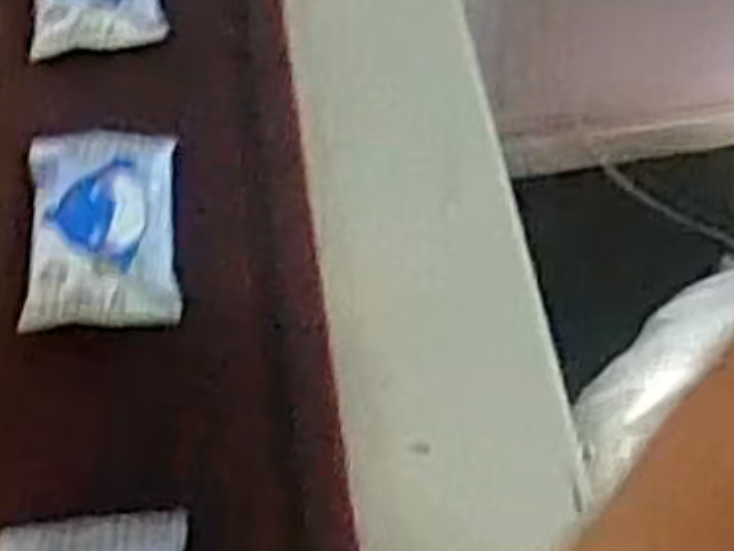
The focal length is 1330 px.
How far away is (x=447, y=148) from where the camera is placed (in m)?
1.650

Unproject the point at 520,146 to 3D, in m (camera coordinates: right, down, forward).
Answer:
(0.218, -0.183, 1.928)

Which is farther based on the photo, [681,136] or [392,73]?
[681,136]

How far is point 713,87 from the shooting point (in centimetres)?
193.9

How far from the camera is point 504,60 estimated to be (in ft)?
5.833

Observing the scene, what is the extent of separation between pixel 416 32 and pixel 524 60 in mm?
257

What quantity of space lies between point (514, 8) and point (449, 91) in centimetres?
16.0

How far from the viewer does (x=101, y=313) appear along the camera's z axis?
0.724 metres

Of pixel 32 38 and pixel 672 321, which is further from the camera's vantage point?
pixel 672 321

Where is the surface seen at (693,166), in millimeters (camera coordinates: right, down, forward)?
(468, -156, 1953)

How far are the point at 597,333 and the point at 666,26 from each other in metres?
0.730

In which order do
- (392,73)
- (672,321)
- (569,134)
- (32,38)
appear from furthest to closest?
(569,134)
(392,73)
(672,321)
(32,38)

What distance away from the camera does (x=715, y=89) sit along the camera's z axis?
194.3 centimetres

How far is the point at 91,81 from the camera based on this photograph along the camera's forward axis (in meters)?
0.863

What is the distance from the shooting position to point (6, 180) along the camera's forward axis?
2.729 ft

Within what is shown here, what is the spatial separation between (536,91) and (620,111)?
0.500ft

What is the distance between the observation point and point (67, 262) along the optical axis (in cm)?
73.5

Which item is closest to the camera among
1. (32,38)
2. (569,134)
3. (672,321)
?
(32,38)

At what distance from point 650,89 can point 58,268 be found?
1.330m

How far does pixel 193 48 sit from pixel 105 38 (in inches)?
2.30

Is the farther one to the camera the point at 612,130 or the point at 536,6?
the point at 612,130

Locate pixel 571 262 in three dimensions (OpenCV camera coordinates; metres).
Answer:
(0.274, -0.016, 1.811)

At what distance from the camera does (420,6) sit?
1561 millimetres
